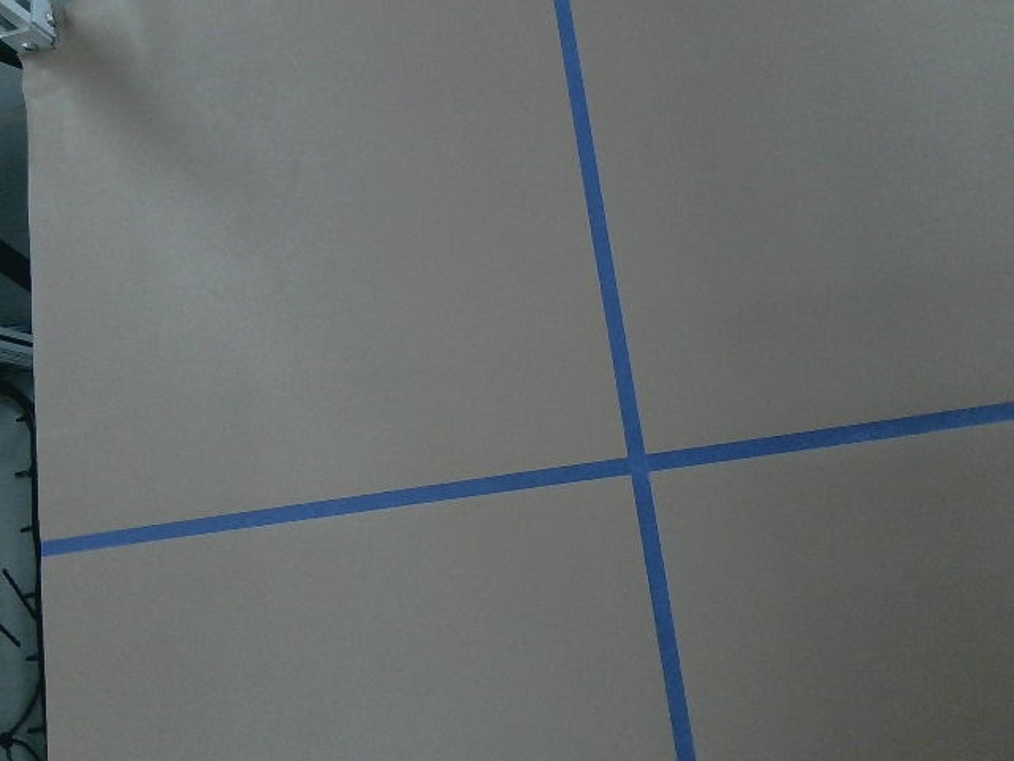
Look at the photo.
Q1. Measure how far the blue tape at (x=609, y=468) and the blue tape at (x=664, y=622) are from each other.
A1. 9.0 centimeters

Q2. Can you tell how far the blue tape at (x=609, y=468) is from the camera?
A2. 42.9 centimeters

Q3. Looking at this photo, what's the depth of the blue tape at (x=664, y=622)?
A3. 41.2 centimeters

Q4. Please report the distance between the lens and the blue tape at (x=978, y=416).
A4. 39.7 centimeters

